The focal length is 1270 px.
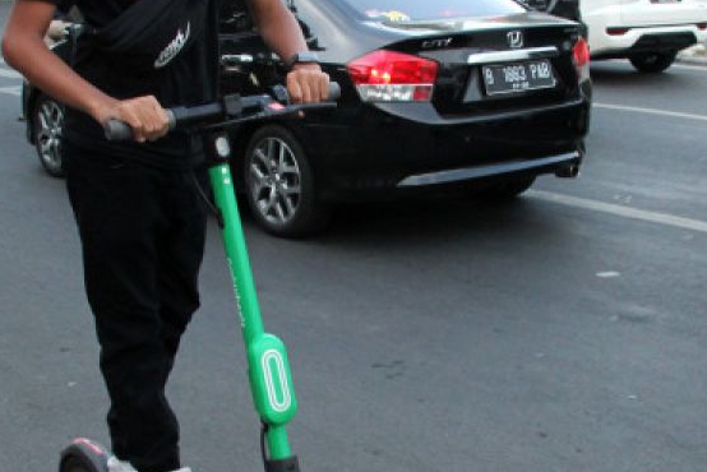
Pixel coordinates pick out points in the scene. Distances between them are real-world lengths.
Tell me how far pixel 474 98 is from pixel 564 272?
3.54 feet

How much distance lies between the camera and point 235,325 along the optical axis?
579cm

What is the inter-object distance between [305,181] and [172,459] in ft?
12.8

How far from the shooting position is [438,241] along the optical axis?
23.7 ft

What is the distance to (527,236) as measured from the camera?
7.28 meters

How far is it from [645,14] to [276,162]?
309 inches

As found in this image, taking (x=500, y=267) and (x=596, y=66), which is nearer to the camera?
(x=500, y=267)

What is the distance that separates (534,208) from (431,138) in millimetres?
1443

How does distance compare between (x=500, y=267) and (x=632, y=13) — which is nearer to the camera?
(x=500, y=267)

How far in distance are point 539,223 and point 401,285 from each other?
4.90ft

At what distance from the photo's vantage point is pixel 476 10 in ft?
24.4

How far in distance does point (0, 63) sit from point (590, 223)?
492 inches

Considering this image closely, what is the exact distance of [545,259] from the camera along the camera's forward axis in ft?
22.2

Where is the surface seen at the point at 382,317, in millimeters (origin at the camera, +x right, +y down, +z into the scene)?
(133, 373, 5888)

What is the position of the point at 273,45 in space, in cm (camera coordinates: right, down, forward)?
(-21, -50, 333)

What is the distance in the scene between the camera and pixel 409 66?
6767 mm

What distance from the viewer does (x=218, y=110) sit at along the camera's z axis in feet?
9.31

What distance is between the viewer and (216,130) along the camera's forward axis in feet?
9.76

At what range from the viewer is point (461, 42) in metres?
6.87

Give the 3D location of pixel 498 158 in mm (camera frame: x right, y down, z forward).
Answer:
(800, -427, 7026)
